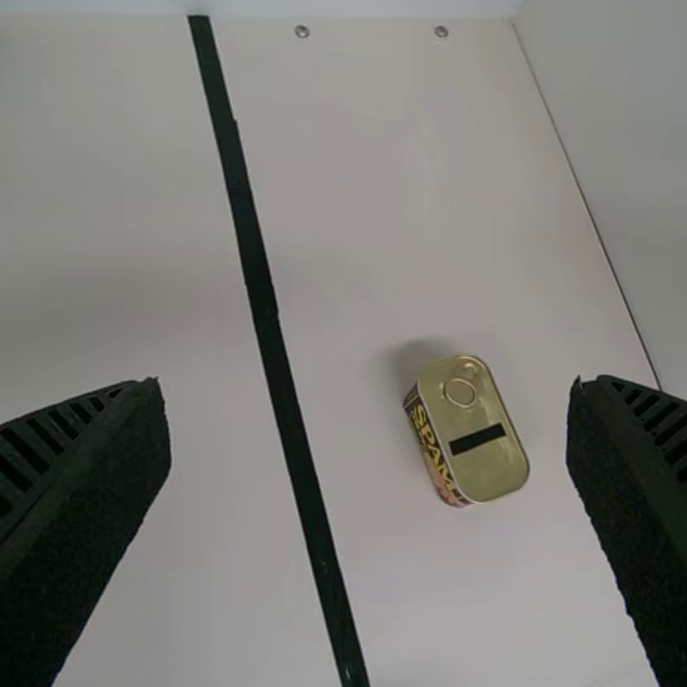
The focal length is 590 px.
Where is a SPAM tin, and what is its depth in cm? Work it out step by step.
Position in the image: (494, 469)
Opposite edges: (432, 360), (493, 499)
Apparent span = sqrt((493 - 432)^2 + (499 - 360)^2) = 152 px
Physical span: about 10.1 cm
Depth = focal length * physical span / apparent span = 590 * 10.1 / 152 = 39.2 cm
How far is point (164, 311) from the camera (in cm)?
41.6
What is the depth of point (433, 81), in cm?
55.6
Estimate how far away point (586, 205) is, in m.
0.55
